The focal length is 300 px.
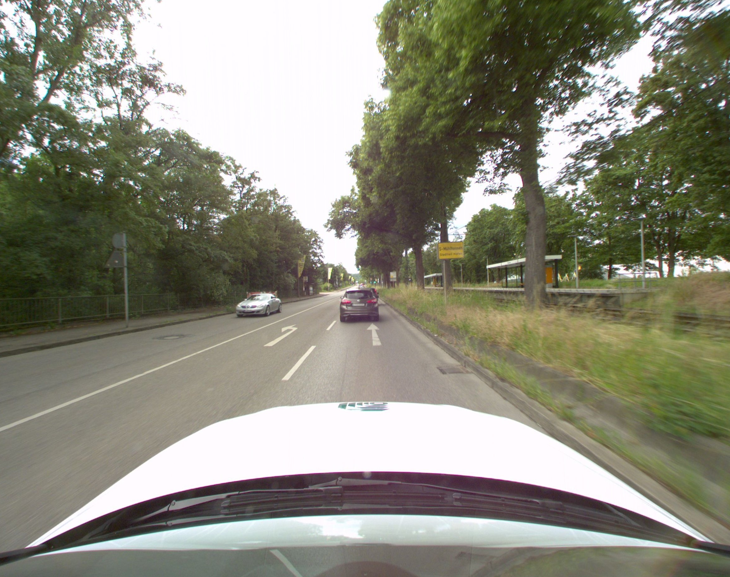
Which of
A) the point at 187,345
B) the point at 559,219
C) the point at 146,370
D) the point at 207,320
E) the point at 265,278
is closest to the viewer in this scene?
the point at 146,370

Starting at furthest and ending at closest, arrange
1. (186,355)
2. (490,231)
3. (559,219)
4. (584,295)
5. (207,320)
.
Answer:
(490,231)
(559,219)
(584,295)
(207,320)
(186,355)

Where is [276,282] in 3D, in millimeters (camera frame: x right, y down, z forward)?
(-13312, -837, 45299)

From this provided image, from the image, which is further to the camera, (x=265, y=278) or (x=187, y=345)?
(x=265, y=278)

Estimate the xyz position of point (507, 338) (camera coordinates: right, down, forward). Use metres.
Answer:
(2.45, 0.85, 5.29)

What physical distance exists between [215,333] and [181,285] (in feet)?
53.7

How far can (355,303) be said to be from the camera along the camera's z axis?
1303cm

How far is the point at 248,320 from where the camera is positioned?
1496cm

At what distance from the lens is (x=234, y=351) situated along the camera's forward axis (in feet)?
24.9

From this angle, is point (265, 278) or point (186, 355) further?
point (265, 278)

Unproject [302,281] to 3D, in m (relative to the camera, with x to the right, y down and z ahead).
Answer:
(-12.54, -1.35, 60.48)

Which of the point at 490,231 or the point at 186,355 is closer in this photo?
the point at 186,355

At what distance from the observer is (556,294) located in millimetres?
23408

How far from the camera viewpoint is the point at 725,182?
1432 centimetres

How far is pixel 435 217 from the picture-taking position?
14.2 meters

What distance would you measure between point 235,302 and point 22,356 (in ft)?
62.8

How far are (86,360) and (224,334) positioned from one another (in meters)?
4.06

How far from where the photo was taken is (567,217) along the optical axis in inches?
1196

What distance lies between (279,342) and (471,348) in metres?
5.39

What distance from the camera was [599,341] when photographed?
11.7ft

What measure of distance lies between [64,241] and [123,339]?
5.04 metres

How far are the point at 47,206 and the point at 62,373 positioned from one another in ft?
44.0

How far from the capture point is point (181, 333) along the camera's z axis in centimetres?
1093
